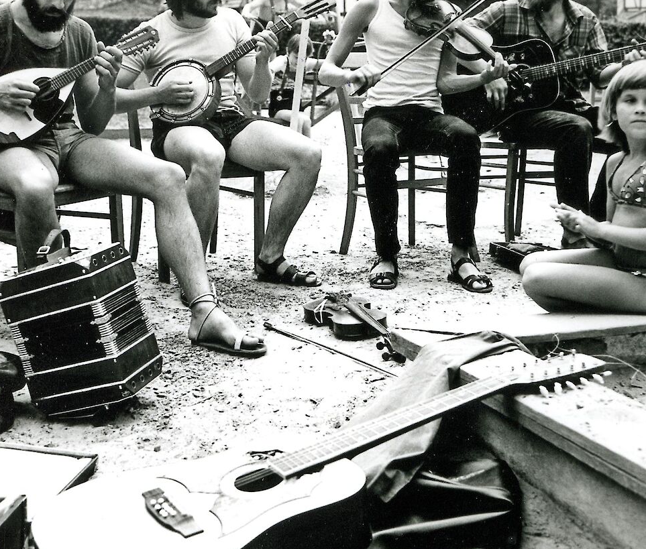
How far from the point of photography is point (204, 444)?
2464mm

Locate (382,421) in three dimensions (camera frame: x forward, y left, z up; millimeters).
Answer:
(1954, -137, -339)

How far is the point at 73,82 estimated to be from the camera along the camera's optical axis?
3517 millimetres

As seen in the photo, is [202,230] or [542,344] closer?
[542,344]

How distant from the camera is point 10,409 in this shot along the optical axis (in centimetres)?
260

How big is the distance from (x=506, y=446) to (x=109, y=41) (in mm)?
19326

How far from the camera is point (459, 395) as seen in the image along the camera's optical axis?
210 cm

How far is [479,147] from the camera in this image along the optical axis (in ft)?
13.9

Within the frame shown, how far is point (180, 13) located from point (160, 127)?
56 centimetres

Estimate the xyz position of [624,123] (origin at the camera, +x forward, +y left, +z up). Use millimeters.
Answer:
(2859, -1012, 507)

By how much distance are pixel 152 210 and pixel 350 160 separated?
6.98 feet

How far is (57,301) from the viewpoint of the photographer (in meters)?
2.52

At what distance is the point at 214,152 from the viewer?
383 cm

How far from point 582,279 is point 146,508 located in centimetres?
179

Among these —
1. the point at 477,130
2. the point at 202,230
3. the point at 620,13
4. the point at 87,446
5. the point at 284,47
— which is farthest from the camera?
the point at 620,13

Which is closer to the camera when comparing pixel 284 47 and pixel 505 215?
pixel 505 215

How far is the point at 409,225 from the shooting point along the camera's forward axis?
500 cm

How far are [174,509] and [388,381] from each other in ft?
4.48

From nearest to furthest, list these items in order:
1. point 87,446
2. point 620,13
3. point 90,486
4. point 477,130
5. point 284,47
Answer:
point 90,486 < point 87,446 < point 477,130 < point 284,47 < point 620,13

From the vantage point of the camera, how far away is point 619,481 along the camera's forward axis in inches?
69.1

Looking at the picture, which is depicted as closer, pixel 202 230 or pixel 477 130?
pixel 202 230

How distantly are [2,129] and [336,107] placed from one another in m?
6.39

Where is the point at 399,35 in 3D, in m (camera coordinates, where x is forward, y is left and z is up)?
(4.35, -0.39, 1.24)
